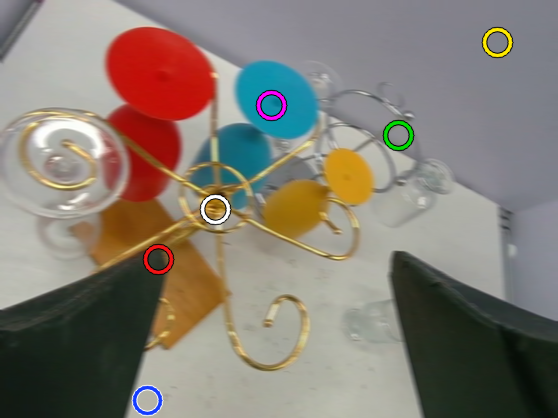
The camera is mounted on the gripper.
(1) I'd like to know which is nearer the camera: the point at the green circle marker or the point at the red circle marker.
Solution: The point at the red circle marker
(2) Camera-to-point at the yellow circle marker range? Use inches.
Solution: 23.5 in
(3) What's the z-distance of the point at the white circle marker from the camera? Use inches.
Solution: 11.4 in
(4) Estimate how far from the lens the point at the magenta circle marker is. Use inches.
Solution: 12.4 in
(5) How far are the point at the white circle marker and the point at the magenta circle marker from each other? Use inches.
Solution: 3.9 in
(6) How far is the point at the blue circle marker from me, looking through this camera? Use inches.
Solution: 19.9 in
